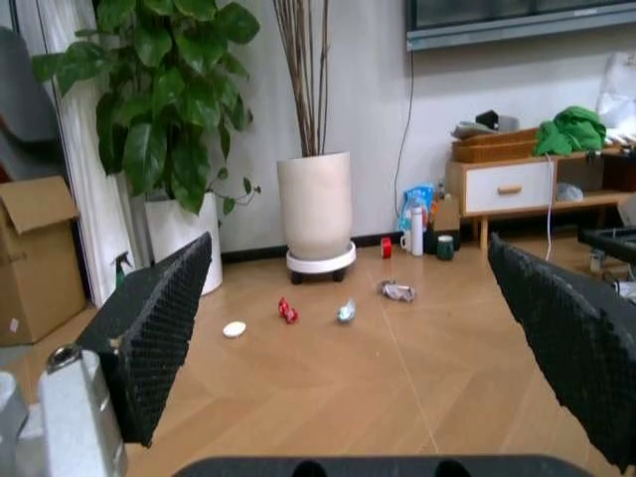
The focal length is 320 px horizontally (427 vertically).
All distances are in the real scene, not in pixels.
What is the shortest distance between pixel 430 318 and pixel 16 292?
1778mm

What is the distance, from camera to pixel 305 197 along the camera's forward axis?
161.2 cm

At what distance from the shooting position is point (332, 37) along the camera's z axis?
6.449 feet

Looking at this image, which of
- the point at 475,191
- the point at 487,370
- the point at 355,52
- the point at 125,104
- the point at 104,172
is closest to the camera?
the point at 487,370

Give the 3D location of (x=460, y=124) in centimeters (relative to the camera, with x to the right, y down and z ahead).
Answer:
(85.1, -51.0, 186.9)

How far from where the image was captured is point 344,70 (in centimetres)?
200.2

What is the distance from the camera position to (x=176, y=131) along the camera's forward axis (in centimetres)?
159.3

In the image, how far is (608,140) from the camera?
1.77 meters

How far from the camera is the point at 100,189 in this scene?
1645 mm

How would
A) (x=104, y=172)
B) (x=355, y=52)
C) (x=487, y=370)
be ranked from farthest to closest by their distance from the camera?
(x=355, y=52)
(x=104, y=172)
(x=487, y=370)

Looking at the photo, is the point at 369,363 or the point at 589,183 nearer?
the point at 369,363

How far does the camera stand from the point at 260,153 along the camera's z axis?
2116 millimetres

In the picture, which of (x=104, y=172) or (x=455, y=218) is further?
(x=455, y=218)

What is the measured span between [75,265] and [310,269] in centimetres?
125.9

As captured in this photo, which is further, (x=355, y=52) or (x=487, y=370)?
(x=355, y=52)

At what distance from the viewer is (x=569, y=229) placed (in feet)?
6.57

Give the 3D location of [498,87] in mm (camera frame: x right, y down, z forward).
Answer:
(1162, -728, 2019)

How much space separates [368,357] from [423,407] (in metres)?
0.26

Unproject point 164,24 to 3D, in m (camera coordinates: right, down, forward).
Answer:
(-0.728, -0.785, 1.539)

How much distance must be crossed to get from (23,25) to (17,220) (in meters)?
0.97

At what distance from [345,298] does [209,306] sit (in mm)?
688

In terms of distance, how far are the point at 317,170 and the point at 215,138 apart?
0.86m

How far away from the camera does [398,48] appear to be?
1.98 meters
